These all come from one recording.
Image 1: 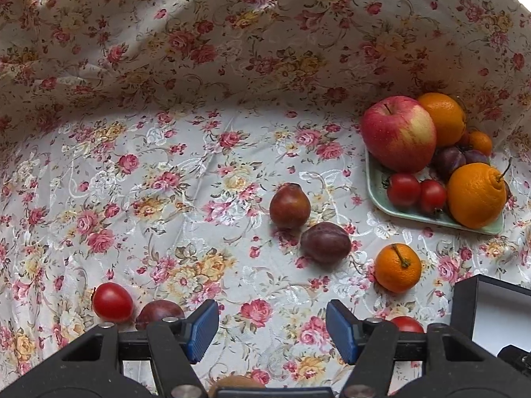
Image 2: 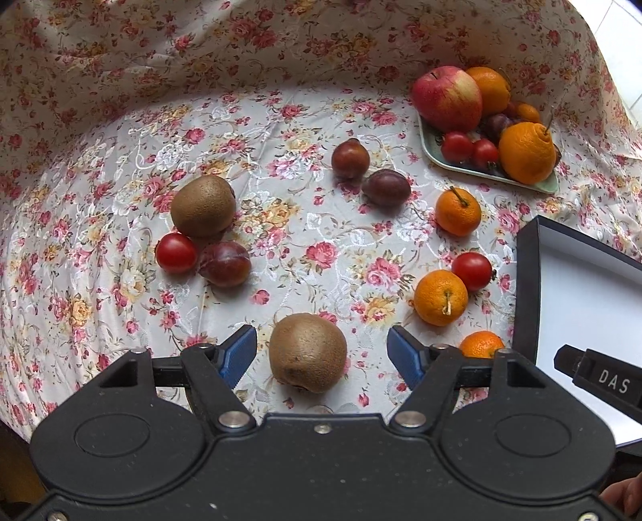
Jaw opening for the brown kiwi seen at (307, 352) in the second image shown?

Approximately 52 millimetres.

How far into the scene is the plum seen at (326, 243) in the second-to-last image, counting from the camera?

Somewhere near 234 millimetres.

